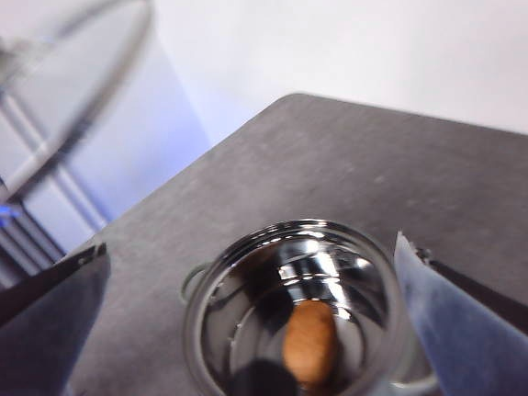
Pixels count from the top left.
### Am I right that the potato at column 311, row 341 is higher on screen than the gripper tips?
No

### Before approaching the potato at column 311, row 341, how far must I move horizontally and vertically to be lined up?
Right 5.7 centimetres; down 23.7 centimetres

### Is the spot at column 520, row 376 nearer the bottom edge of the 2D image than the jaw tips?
Yes

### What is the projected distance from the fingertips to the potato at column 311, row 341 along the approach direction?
21.5 centimetres

